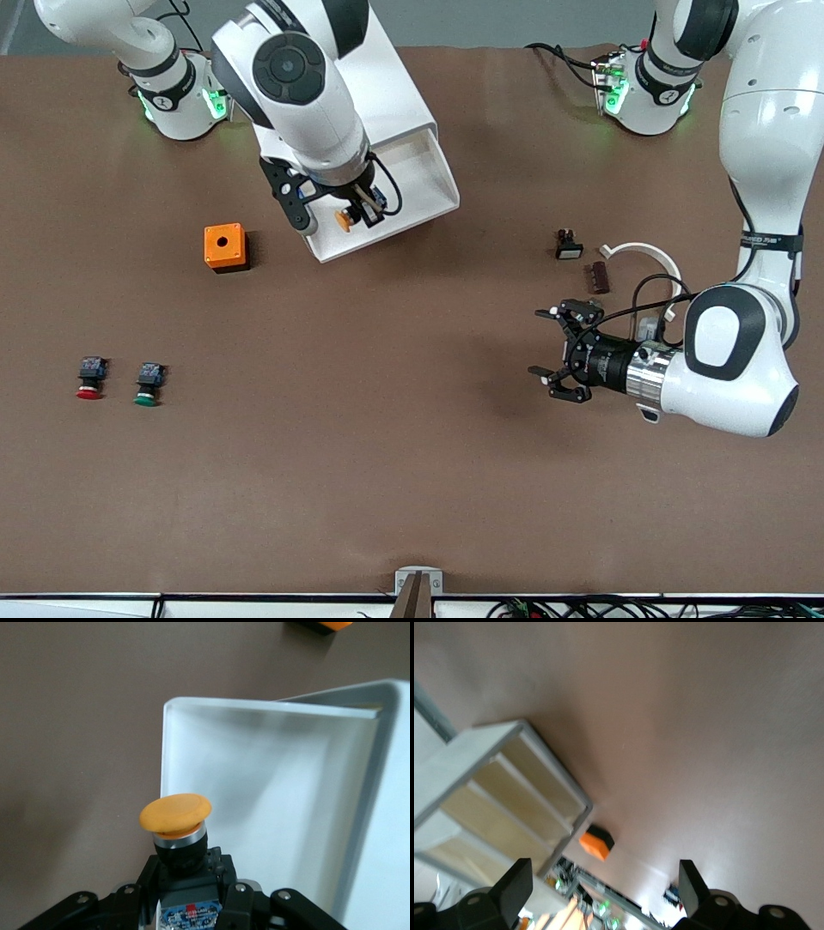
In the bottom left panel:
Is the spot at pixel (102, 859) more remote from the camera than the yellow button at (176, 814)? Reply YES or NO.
YES

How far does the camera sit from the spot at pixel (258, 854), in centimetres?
22.0 centimetres

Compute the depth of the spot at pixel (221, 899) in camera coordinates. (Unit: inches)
5.5 inches

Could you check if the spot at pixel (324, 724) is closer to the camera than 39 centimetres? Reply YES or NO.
YES

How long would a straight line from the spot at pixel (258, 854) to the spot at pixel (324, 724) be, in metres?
0.121 metres

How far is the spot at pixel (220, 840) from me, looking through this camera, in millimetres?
223 millimetres

